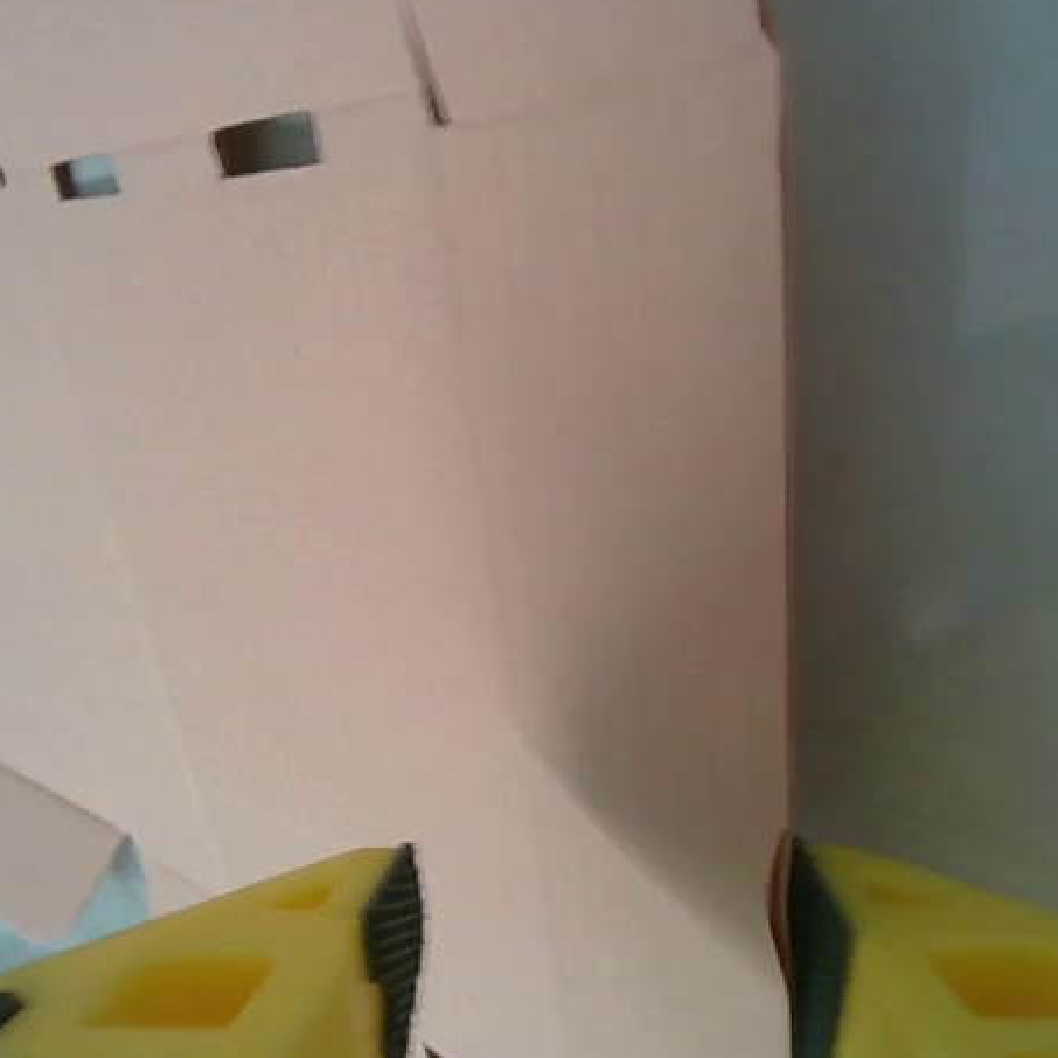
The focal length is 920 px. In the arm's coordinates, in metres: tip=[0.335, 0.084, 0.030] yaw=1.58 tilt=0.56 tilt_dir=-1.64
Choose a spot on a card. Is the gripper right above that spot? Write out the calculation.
Card: pixel (316, 454)
Going straight down, the gripper lands at: (685, 788)
Offset right in the picture ≈ -0.057 m
Offset up in the picture ≈ 0.032 m
Picture right, in the arm's axes = (cos(yaw), sin(yaw)) = (cos(1.58), sin(1.58)) = (-0.009, 1.000)
Picture up, in the arm's axes = (-sin(yaw), cos(yaw)) = (-1.000, -0.009)
Move = offset right * picture right + offset up * picture up = -0.057 * (-0.009, 1.000) + 0.032 * (-1.000, -0.009) = (-0.031, -0.057) m
Target = tip + move = (0.335, 0.084) + (-0.031, -0.057) = (0.304, 0.027) m
Distance to move = sqrt((-0.031)^2 + (-0.057)^2) = 0.065 m
Lined up (within 0.02 m)? 0.065 >= 0.02, so no
